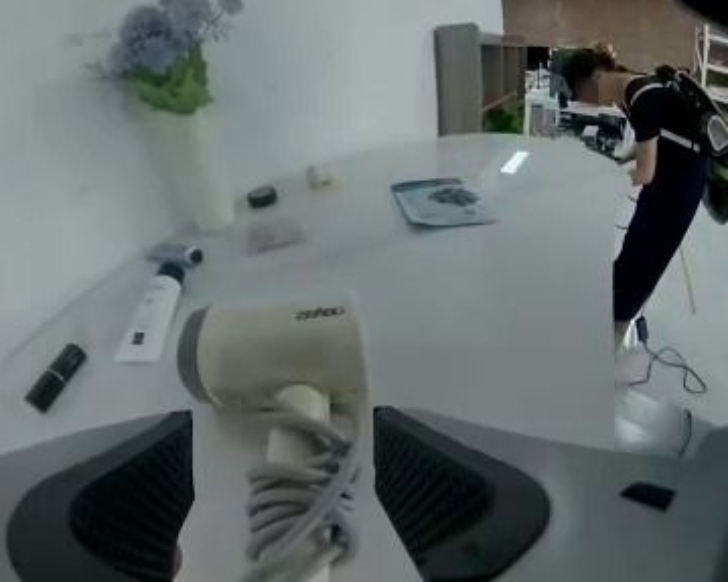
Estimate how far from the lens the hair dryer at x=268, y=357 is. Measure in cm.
16.3 cm

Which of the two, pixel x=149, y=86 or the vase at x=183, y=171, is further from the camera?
the vase at x=183, y=171

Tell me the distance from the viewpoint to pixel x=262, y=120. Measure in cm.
45.9 cm

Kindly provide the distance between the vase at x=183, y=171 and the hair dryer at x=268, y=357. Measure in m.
0.339 m

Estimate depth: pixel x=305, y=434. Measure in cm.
15.5 cm

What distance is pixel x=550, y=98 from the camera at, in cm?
286.9 cm

